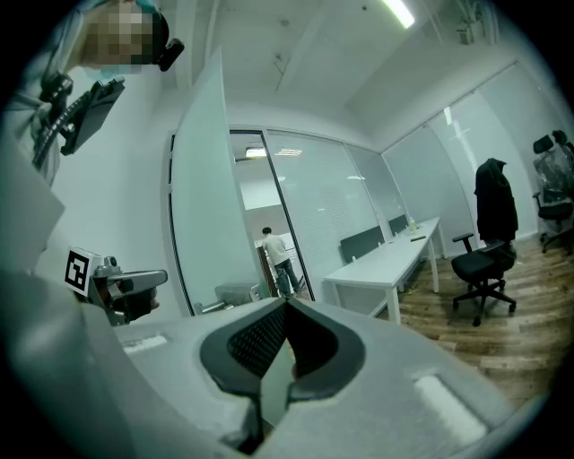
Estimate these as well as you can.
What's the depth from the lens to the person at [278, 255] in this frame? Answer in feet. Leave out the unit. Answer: 8.7
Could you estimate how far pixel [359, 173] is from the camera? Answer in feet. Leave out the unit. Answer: 5.4
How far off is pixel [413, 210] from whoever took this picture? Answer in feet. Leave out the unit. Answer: 6.3
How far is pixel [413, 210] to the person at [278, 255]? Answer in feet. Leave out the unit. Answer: 8.8
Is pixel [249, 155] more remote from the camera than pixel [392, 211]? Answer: Yep
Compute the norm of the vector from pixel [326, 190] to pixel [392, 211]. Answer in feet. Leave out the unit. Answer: 4.3
